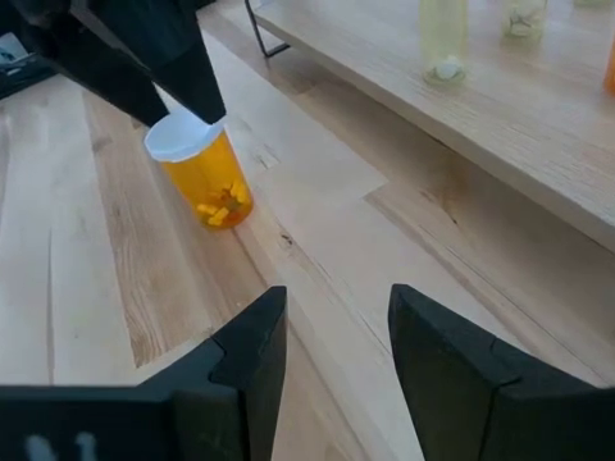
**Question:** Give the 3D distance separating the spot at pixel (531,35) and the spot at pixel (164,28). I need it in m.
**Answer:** around 0.200 m

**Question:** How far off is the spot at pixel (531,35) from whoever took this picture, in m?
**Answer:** around 0.237 m

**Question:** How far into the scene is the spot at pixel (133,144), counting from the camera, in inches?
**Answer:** around 14.9 in

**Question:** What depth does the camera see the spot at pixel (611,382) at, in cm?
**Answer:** around 15.4 cm

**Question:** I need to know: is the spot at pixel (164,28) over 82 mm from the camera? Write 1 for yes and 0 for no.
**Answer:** 1

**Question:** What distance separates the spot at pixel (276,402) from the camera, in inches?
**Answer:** around 3.4 in

